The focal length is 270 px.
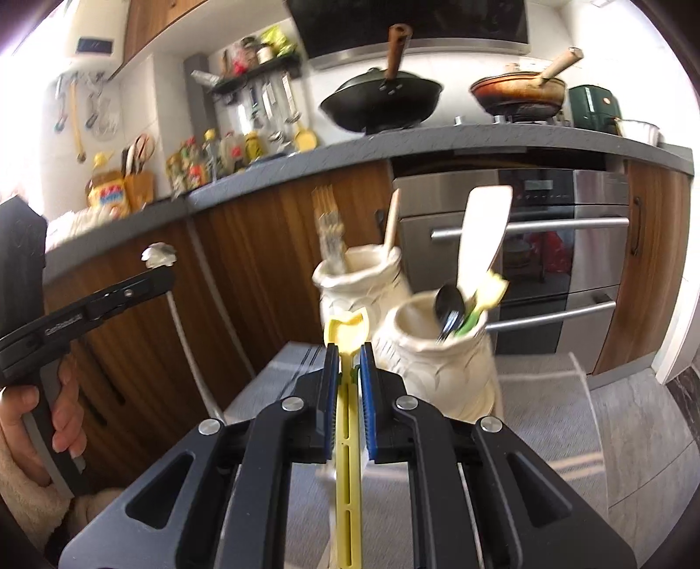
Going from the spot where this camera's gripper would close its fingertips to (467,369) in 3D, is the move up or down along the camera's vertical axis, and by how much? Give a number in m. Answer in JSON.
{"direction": "down", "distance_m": 0.023}

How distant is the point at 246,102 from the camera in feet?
2.855

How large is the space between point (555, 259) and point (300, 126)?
0.962m

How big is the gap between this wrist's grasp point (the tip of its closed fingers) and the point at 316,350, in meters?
0.275

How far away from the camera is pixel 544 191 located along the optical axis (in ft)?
1.312

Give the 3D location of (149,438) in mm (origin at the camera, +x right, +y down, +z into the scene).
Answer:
(-383, 295, 354)

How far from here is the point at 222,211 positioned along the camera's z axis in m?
0.538

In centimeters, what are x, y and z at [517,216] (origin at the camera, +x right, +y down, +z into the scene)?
(33.2, -13.6, 43.5)

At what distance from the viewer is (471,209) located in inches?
8.51

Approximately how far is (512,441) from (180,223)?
67.0 cm

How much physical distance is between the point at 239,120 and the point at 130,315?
0.946 metres

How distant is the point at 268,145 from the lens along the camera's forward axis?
3.114 feet

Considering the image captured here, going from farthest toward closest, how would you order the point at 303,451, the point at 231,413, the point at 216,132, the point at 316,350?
the point at 216,132, the point at 316,350, the point at 231,413, the point at 303,451

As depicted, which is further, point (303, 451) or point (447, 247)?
point (447, 247)

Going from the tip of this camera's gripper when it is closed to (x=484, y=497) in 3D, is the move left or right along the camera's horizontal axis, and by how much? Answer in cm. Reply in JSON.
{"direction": "right", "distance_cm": 3.3}

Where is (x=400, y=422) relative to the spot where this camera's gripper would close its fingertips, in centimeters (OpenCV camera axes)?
(1.5, 0.4, -5.6)

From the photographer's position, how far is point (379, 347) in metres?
0.223

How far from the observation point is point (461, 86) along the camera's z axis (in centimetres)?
75.1

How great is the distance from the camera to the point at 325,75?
2.692 ft

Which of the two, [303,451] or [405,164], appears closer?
[303,451]

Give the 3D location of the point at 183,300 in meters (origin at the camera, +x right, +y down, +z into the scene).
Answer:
(-0.365, 0.031, 0.526)

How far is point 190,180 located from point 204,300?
0.515 metres

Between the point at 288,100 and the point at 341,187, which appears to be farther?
the point at 288,100

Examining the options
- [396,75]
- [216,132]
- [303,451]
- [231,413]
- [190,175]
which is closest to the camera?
[303,451]

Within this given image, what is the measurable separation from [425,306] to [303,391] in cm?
17.0

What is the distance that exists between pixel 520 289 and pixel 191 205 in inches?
29.58

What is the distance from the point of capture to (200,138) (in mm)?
816
